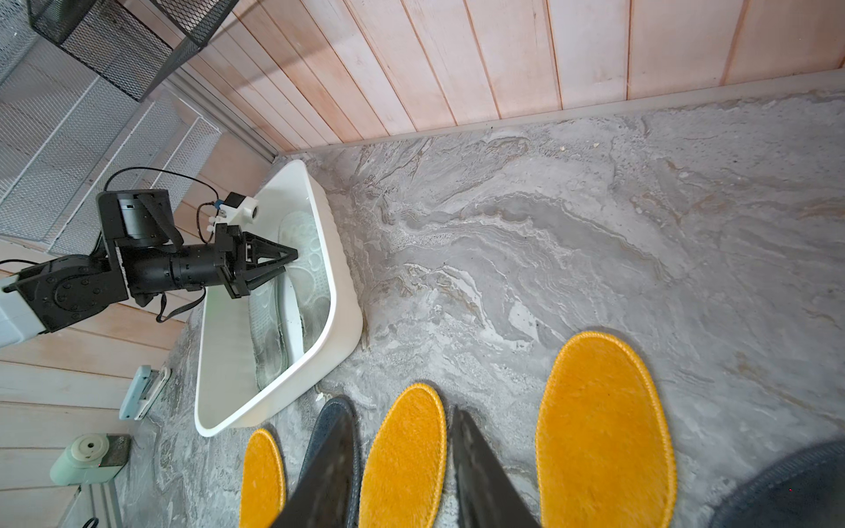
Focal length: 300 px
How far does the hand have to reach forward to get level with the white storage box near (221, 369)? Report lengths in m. 0.245m.
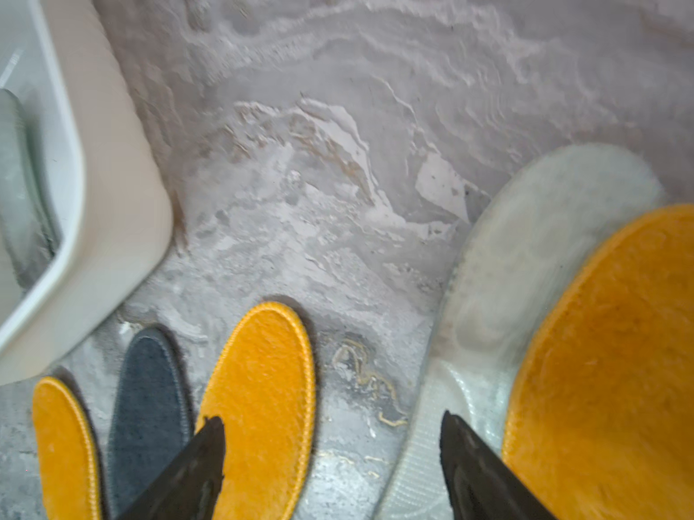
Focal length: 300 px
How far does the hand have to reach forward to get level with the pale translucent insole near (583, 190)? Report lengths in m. 0.059m.
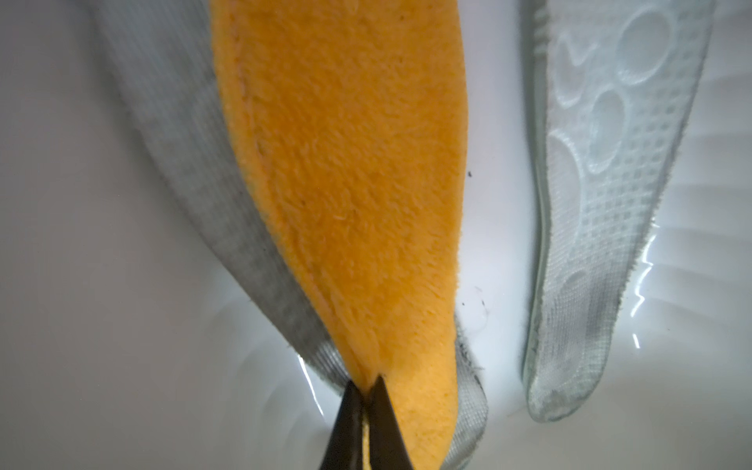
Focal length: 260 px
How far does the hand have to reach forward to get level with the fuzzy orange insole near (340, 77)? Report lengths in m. 0.019m.
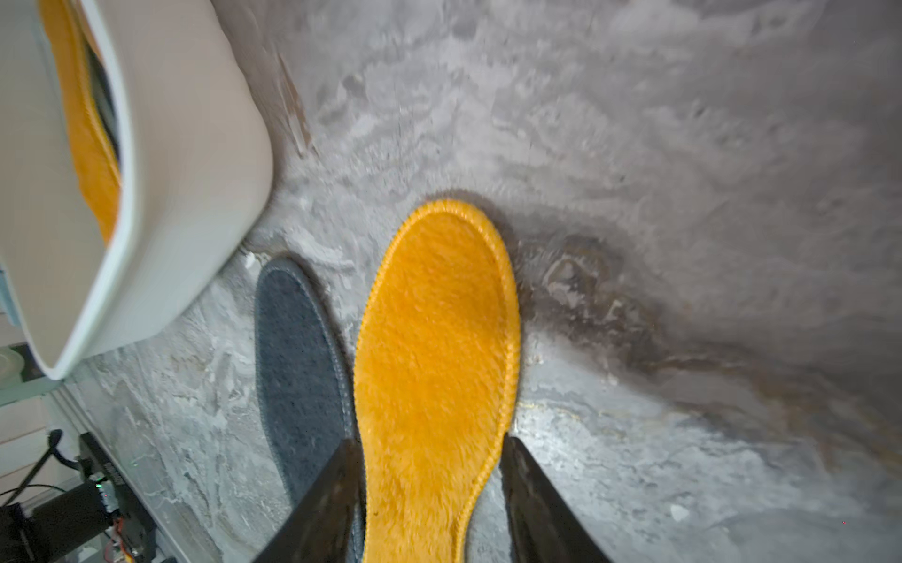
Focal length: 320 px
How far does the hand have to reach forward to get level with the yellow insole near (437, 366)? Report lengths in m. 0.046m.
